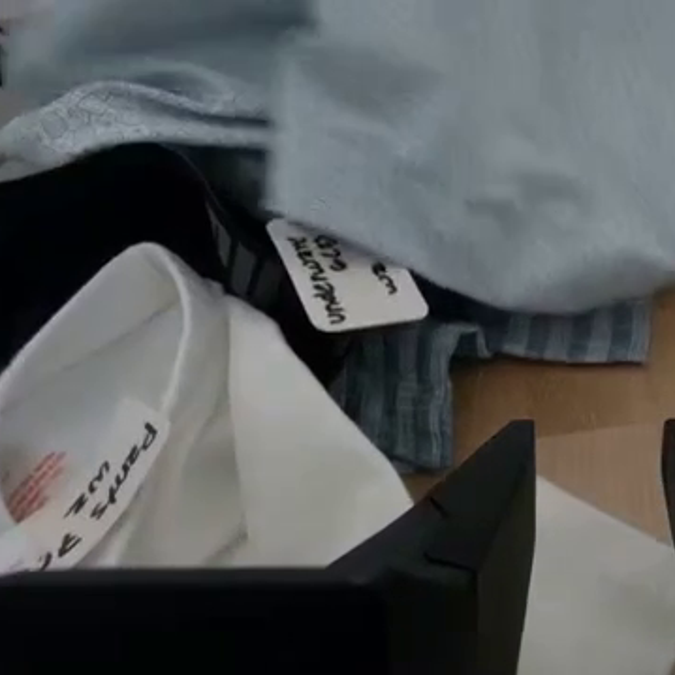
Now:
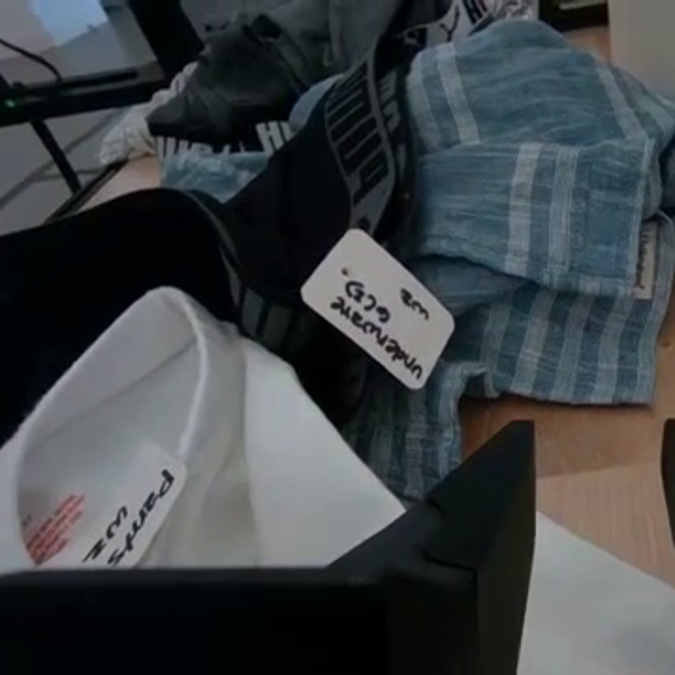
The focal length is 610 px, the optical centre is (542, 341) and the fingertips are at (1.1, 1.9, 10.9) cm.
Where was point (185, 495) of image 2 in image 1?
[169, 448]
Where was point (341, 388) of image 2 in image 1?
[330, 346]
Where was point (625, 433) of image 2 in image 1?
[620, 391]
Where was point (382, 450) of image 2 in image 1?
[373, 410]
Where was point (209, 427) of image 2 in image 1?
[193, 384]
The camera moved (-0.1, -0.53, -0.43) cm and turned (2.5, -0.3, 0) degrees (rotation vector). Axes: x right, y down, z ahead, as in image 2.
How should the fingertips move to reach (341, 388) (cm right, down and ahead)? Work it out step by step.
Same point in image 1: (330, 346)
Lens distortion: small
With the camera's turn undone = (330, 346) rotated by (-2.5, 0.3, 0) degrees = (333, 373)
Disparity in y = 373 - 388 = -15 px
Pixels from centre = 373 - 341 = 32 px
Depth = (focal length * move down - pixels from centre * move ahead) / disparity = (610 * (-0.53) - 32 * (-0.43)) / (-15) = (-323.3 - (-13.76)) / (-15) = -309.54 / (-15) = 20.6 cm
Right of the camera = (x - centre x) * depth / focal length = (341 - 542) * 20.6 / 610 = -6.8 cm
Down from the camera = (y - centre y) * depth / focal length = (388 - 341) * 20.6 / 610 = 1.6 cm
Offset = (right, down, depth) - fingertips = (-6.8, 1.6, 20.6) - (1.1, 1.9, 10.9) = (-7.9, -0.3, 9.7) cm
Is that point where the fingertips would close? no
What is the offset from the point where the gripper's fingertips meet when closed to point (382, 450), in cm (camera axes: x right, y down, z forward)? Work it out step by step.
Same point in image 1: (373, 410)
Lens distortion: small
With the camera's turn undone = (373, 410) rotated by (-2.5, 0.3, 0) degrees = (375, 437)
Disparity in y = 437 - 450 = -13 px
Pixels from centre = 437 - 341 = 96 px
Depth = (focal length * move down - pixels from centre * move ahead) / disparity = (610 * (-0.53) - 96 * (-0.43)) / (-13) = (-323.3 - (-41.28)) / (-13) = -282.02 / (-13) = 21.7 cm
Right of the camera = (x - centre x) * depth / focal length = (382 - 542) * 21.7 / 610 = -5.7 cm
Down from the camera = (y - centre y) * depth / focal length = (450 - 341) * 21.7 / 610 = 3.9 cm
Offset = (right, down, depth) - fingertips = (-5.7, 3.9, 21.7) - (1.1, 1.9, 10.9) = (-6.8, 2.0, 10.8) cm
Is that point where the fingertips would close? no
